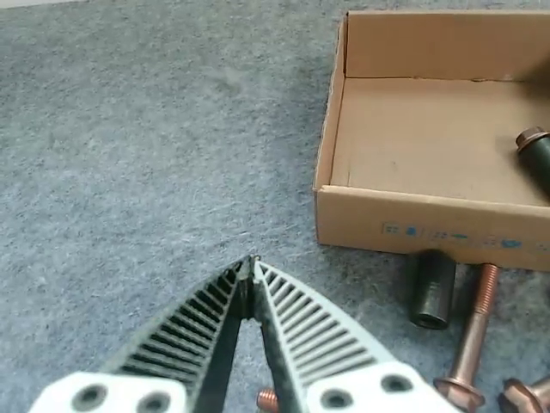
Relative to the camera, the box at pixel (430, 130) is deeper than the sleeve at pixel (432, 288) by 7 cm.
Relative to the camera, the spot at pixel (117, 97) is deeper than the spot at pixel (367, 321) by 13 cm.
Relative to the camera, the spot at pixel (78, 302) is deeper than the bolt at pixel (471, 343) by 4 cm.
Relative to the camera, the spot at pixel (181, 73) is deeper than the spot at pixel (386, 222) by 14 cm.
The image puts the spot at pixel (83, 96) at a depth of 32 cm.
